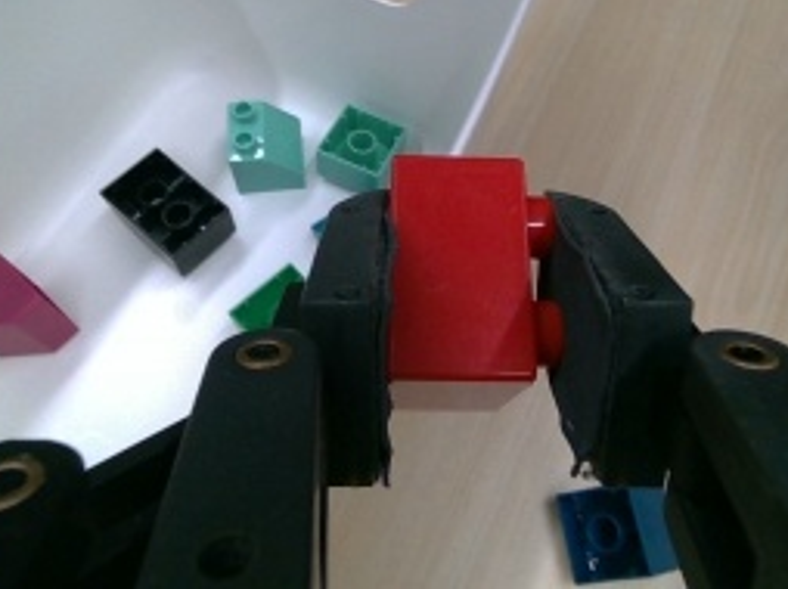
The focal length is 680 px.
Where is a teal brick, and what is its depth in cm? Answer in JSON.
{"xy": [265, 131], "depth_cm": 29.7}
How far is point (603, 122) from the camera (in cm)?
35.6
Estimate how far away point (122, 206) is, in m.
0.290
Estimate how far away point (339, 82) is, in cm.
32.1
